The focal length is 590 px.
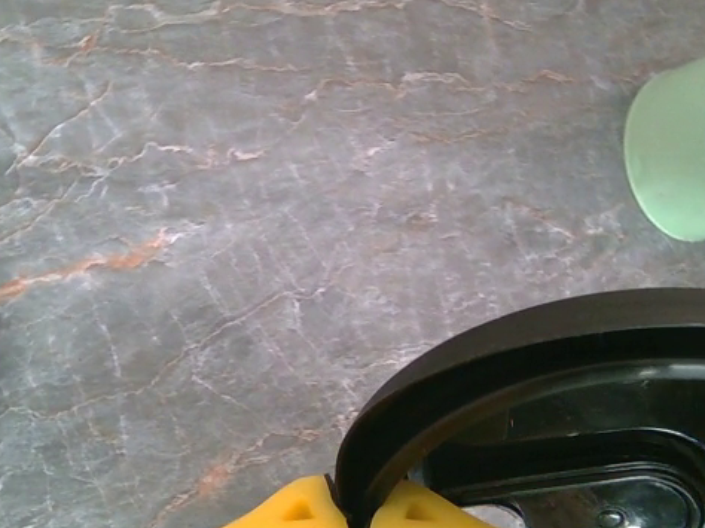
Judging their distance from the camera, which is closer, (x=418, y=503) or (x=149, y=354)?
(x=418, y=503)

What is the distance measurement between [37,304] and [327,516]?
0.192 m

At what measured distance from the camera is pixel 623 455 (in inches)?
4.08

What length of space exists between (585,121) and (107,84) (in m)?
0.252

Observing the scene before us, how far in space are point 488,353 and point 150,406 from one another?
7.89 inches

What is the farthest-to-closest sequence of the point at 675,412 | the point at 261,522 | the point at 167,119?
the point at 167,119, the point at 675,412, the point at 261,522

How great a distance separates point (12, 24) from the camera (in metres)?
0.231

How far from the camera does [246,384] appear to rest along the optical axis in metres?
0.255

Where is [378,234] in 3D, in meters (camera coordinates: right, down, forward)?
(0.013, -0.014, 0.284)

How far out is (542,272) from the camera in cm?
31.9

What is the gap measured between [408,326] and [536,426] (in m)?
0.184

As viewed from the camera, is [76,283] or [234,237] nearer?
[76,283]

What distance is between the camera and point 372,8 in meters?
0.291

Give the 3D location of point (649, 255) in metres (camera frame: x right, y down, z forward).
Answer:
(0.178, -0.005, 0.350)

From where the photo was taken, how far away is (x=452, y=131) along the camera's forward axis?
0.304 m

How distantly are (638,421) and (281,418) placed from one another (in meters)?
0.184

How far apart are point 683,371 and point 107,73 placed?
24.1cm

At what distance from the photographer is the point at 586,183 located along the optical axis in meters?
0.335

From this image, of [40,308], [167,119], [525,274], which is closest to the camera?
[40,308]

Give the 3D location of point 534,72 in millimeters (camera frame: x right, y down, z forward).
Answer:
(100, -105, 326)

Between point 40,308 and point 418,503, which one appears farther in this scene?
point 40,308

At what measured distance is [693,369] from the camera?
0.226 ft

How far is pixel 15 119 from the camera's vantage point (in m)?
0.229
